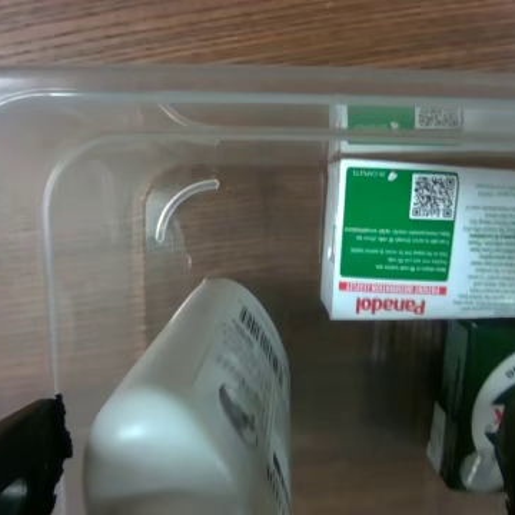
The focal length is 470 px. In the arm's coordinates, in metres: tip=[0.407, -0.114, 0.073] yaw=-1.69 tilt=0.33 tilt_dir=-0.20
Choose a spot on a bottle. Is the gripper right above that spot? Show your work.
Bottle: pixel (189, 435)
Going straight down, the gripper lands at: (276, 318)
Offset right in the picture ~ -0.016 m
Offset up in the picture ~ 0.005 m (as if seen from straight overhead; perspective puts the point's pixel below the landing spot)
Picture right, in the arm's axes = (cos(yaw), sin(yaw)) = (cos(-1.69), sin(-1.69)) = (-0.119, -0.993)
Picture up, in the arm's axes = (-sin(yaw), cos(yaw)) = (0.993, -0.119)
Move = offset right * picture right + offset up * picture up = -0.016 * (-0.119, -0.993) + 0.005 * (0.993, -0.119) = (0.007, 0.015) m
Target = tip + move = (0.407, -0.114) + (0.007, 0.015) = (0.414, -0.099) m
Distance to move = sqrt(0.007**2 + 0.015**2) = 0.017 m
Lined up (within 0.02 m)? 0.017 < 0.02, so yes
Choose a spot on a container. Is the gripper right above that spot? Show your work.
Container: pixel (106, 185)
Going straight down, the gripper lands at: (276, 318)
Offset right in the picture ~ -0.062 m
Offset up in the picture ~ 0.050 m
Picture right, in the arm's axes = (cos(yaw), sin(yaw)) = (cos(-1.69), sin(-1.69)) = (-0.119, -0.993)
Picture up, in the arm's axes = (-sin(yaw), cos(yaw)) = (0.993, -0.119)
Move = offset right * picture right + offset up * picture up = -0.062 * (-0.119, -0.993) + 0.050 * (0.993, -0.119) = (0.057, 0.056) m
Target = tip + move = (0.407, -0.114) + (0.057, 0.056) = (0.464, -0.058) m
Distance to move = sqrt(0.057**2 + 0.056**2) = 0.080 m
Lined up (within 0.02 m)? 0.080 >= 0.02, so no
